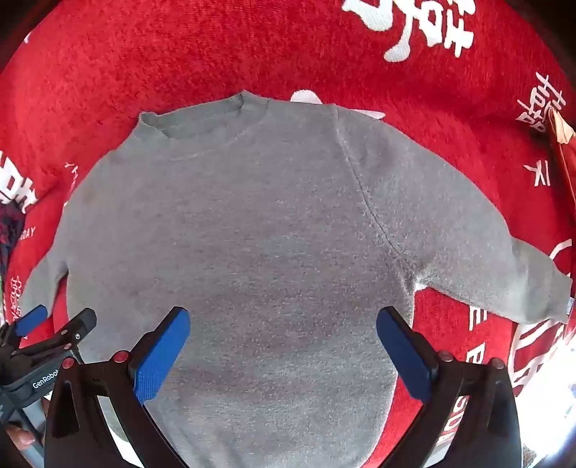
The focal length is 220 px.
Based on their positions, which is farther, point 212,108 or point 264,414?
point 212,108

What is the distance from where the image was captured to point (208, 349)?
0.161 metres

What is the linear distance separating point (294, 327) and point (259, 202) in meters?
0.107

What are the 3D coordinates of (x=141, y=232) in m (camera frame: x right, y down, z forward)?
(-0.150, -0.012, 0.199)

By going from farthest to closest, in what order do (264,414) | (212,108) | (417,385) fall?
(212,108), (264,414), (417,385)

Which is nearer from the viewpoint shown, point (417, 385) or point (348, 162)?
point (417, 385)

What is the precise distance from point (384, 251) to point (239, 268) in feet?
0.383

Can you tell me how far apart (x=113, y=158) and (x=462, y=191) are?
1.456 feet

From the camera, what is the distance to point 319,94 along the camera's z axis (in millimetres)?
219

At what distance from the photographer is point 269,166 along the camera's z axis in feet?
0.643

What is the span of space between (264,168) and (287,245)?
0.252 ft

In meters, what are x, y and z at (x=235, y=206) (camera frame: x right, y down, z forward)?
(-0.042, -0.033, 0.191)

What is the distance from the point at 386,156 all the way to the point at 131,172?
29.3cm

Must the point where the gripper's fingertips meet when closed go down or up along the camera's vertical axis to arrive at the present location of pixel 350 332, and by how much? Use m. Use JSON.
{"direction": "down", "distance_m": 0.030}

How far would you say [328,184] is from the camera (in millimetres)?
183

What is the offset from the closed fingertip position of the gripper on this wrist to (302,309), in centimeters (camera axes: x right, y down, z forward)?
(1.3, 1.3, 3.2)

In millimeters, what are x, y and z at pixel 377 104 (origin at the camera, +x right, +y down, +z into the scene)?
(113, -168, 212)

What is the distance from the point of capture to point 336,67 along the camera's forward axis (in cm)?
17.6

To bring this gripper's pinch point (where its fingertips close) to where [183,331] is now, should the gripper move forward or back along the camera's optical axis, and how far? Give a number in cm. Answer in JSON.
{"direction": "back", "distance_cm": 3.0}

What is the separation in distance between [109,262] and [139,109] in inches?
7.61

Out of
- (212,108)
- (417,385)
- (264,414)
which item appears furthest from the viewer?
(212,108)

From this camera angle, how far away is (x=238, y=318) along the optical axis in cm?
16.5

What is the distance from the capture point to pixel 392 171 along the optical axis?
0.175 metres

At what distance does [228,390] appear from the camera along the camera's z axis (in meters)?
0.150

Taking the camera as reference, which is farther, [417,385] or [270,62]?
[270,62]

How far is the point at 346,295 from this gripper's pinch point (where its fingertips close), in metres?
0.055

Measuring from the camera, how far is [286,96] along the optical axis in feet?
0.737
